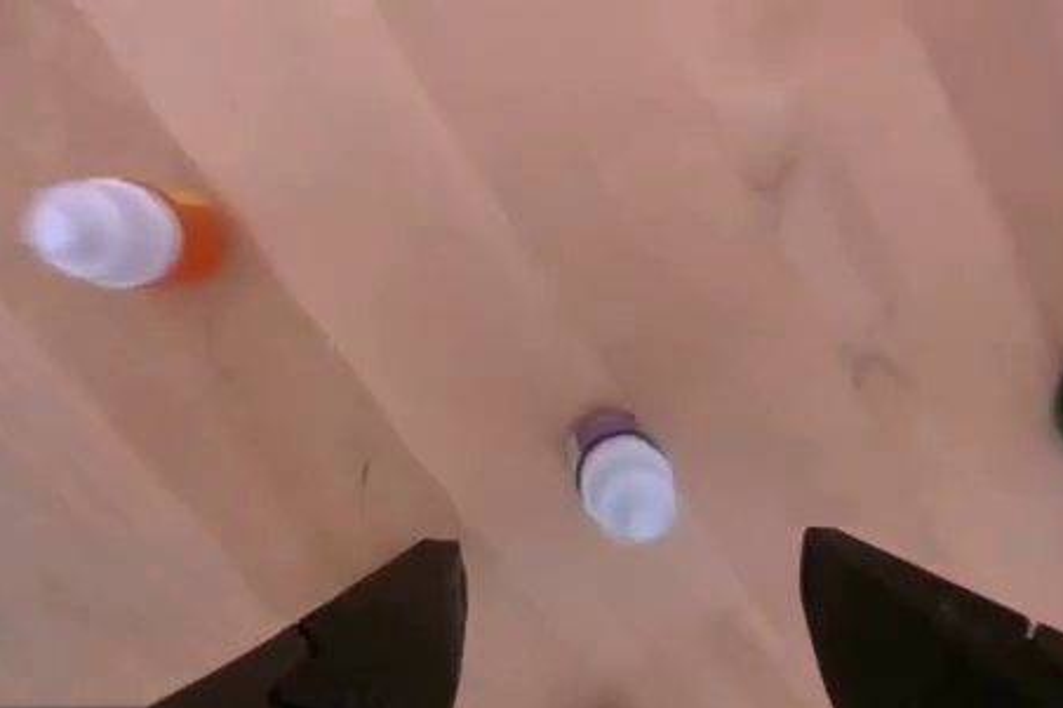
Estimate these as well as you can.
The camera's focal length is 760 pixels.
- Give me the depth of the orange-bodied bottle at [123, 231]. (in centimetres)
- Estimated at 12.2 cm.
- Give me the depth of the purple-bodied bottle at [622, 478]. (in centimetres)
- Estimated at 14.4 cm.
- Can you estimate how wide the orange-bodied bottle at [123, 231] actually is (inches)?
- 0.7 in or so.
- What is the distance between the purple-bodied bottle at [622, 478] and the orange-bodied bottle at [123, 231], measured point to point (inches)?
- I get 3.7 in.
